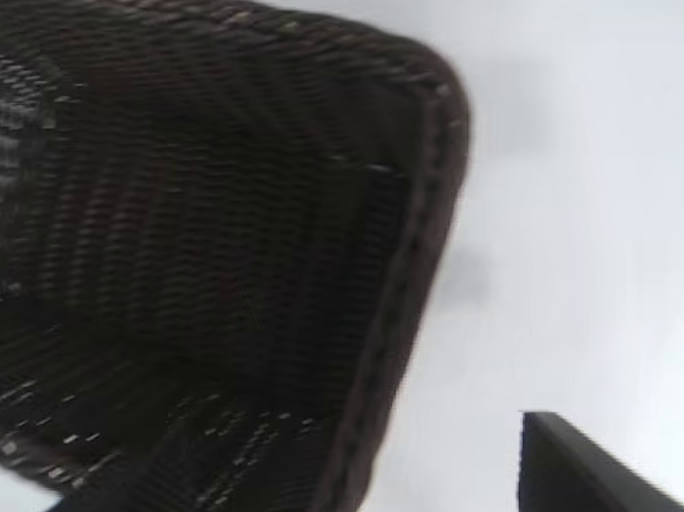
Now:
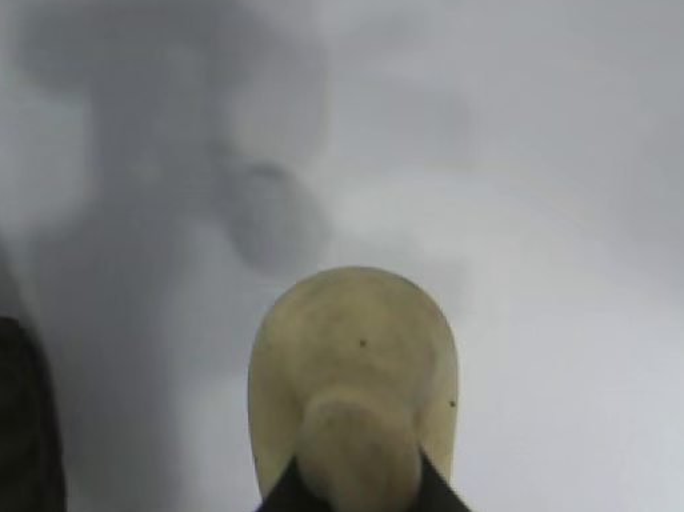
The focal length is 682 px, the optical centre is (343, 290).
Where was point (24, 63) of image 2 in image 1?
out of view
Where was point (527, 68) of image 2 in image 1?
out of view
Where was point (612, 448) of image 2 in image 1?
out of view
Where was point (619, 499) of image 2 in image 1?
out of view
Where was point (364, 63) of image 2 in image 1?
out of view
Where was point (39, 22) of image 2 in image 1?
out of view
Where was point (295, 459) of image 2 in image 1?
on the gripper
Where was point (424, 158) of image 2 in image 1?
out of view
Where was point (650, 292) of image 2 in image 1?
out of view
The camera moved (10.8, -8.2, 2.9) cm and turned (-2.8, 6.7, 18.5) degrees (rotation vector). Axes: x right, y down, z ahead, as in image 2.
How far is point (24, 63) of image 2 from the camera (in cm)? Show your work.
In image 1: out of view, so can't triangulate
Depth by eye ~ 31.3 cm
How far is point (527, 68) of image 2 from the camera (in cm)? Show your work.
In image 1: out of view, so can't triangulate
Depth by eye ~ 27.8 cm
